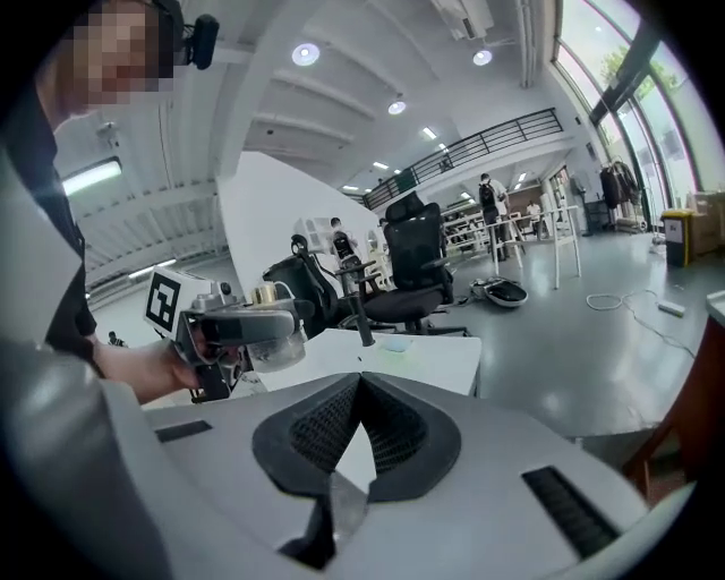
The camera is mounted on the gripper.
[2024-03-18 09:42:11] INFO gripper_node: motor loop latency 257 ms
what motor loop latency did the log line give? 257 ms
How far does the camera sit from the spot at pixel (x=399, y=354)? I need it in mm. 466
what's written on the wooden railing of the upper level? the railing is dark metal bars, not wood
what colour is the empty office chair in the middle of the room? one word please black
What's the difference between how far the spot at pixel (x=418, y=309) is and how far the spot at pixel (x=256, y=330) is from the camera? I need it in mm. 688
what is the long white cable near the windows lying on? the grey floor
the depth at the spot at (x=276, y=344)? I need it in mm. 160
